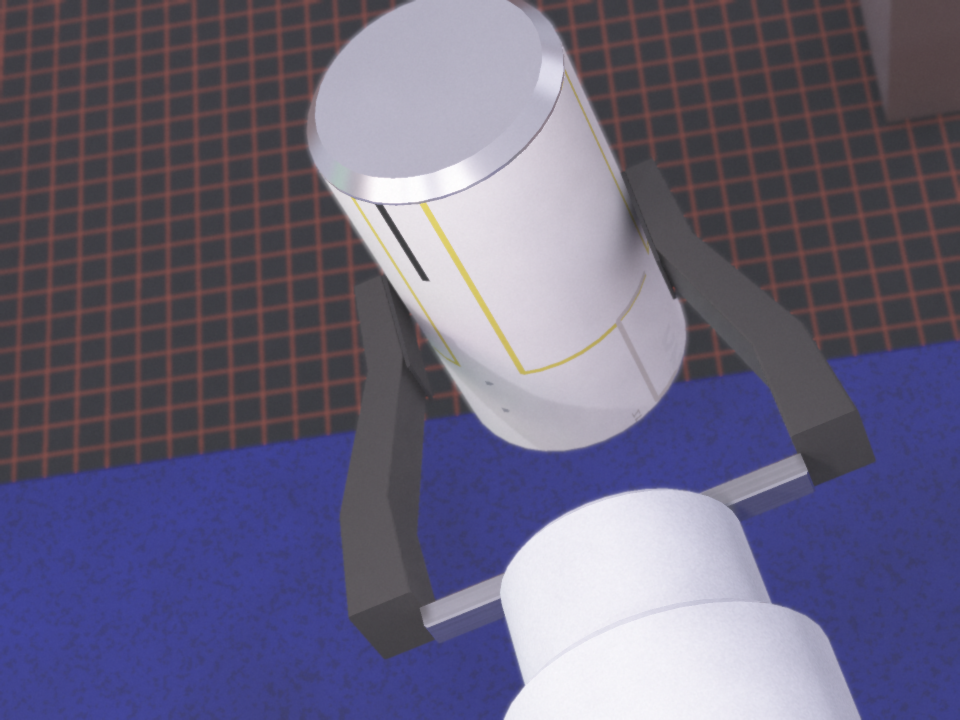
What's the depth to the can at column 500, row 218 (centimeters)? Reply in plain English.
Its depth is about 46.3 cm.
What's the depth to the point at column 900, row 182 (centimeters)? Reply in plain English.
Its depth is about 170.2 cm.
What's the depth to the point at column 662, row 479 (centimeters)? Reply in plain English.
Its depth is about 73.2 cm.
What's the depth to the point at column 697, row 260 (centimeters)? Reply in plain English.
Its depth is about 47.9 cm.
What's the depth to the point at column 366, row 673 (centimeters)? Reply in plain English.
Its depth is about 71.6 cm.
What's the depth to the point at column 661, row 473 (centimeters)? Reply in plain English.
Its depth is about 73.3 cm.
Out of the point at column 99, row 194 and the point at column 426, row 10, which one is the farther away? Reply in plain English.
The point at column 99, row 194 sits farther back.
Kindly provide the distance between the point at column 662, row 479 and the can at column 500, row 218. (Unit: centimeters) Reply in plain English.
About 28.8 cm, straight-line.
